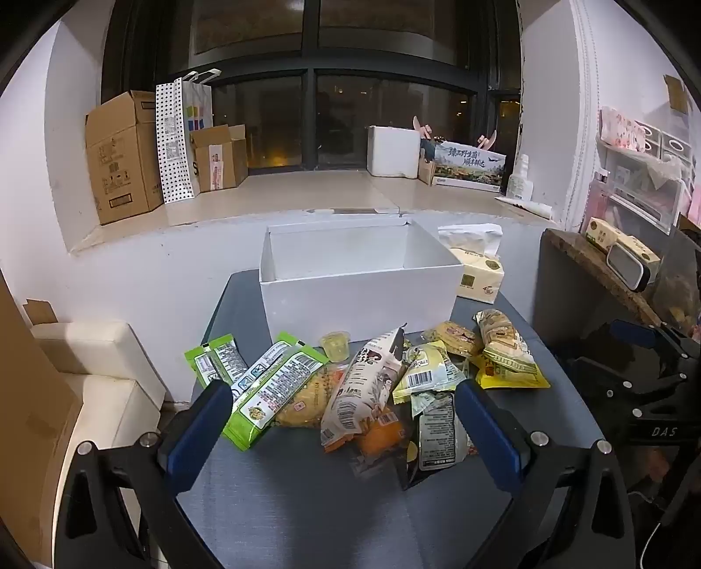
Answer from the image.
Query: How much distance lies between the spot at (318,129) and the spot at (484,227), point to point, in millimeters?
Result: About 782mm.
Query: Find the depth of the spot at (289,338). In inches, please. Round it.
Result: About 14in.
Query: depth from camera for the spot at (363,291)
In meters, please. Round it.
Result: About 0.35m.
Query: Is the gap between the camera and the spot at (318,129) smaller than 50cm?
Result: No.
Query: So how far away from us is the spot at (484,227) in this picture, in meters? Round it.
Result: About 0.45m.
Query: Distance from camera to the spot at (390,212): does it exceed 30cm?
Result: Yes.
